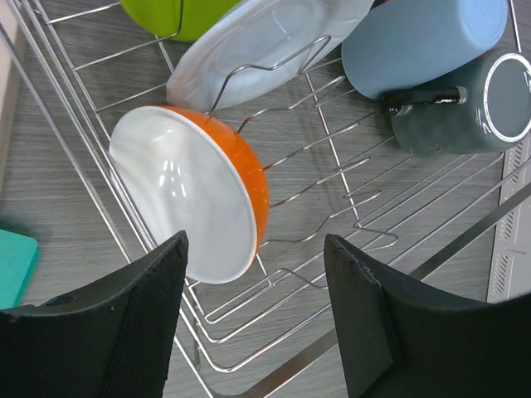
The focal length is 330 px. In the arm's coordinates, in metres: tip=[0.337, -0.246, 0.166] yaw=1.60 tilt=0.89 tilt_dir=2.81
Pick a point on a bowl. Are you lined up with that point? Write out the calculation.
Bowl: pixel (192, 176)
Going straight down, the gripper lands at: (233, 229)
Error right in the image ≈ -0.016 m
Error up in the image ≈ 0.029 m
Image right, in the arm's axes = (cos(yaw), sin(yaw)) = (cos(1.60), sin(1.60)) = (-0.029, 1.000)
Image up, in the arm's axes = (-sin(yaw), cos(yaw)) = (-1.000, -0.029)
Move = error right × image right + error up × image up = -0.016 × (-0.029, 1.000) + 0.029 × (-1.000, -0.029) = (-0.029, -0.017) m
Target = tip + move = (0.337, -0.246) + (-0.029, -0.017) = (0.308, -0.263) m
Length of the move = √((-0.029)² + (-0.017)²) = 0.034 m
Lined up (within 0.02 m)? 0.034 ≥ 0.02, so no
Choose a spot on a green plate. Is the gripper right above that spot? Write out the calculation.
Green plate: pixel (161, 16)
Going straight down, the gripper lands at: (233, 229)
Error right in the image ≈ -0.031 m
Error up in the image ≈ 0.131 m
Image right, in the arm's axes = (cos(yaw), sin(yaw)) = (cos(1.60), sin(1.60)) = (-0.029, 1.000)
Image up, in the arm's axes = (-sin(yaw), cos(yaw)) = (-1.000, -0.029)
Move = error right × image right + error up × image up = -0.031 × (-0.029, 1.000) + 0.131 × (-1.000, -0.029) = (-0.130, -0.035) m
Target = tip + move = (0.337, -0.246) + (-0.130, -0.035) = (0.207, -0.281) m
Length of the move = √((-0.130)² + (-0.035)²) = 0.135 m
Lined up (within 0.02 m)? 0.135 ≥ 0.02, so no
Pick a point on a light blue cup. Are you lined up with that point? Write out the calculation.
Light blue cup: pixel (410, 41)
Going straight down, the gripper lands at: (233, 229)
Error right in the image ≈ 0.133 m
Error up in the image ≈ 0.125 m
Image right, in the arm's axes = (cos(yaw), sin(yaw)) = (cos(1.60), sin(1.60)) = (-0.029, 1.000)
Image up, in the arm's axes = (-sin(yaw), cos(yaw)) = (-1.000, -0.029)
Move = error right × image right + error up × image up = 0.133 × (-0.029, 1.000) + 0.125 × (-1.000, -0.029) = (-0.129, 0.129) m
Target = tip + move = (0.337, -0.246) + (-0.129, 0.129) = (0.208, -0.117) m
Length of the move = √((-0.129)² + 0.129²) = 0.182 m
Lined up (within 0.02 m)? 0.182 ≥ 0.02, so no
